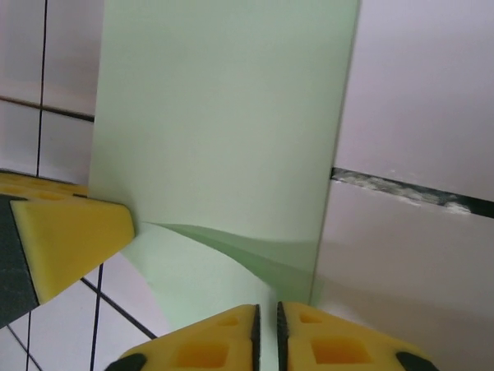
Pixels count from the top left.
Operator: To get my fingers lined up with the paper at <196, 283>, which way and how far do I move sideways, in inches?
Robot: Left by 1.2 inches.
Operator: What is the depth gap between the gripper fingertips and the paper at <196, 283>, along the approach direction only, in inches?
Robot: About 1.6 inches.
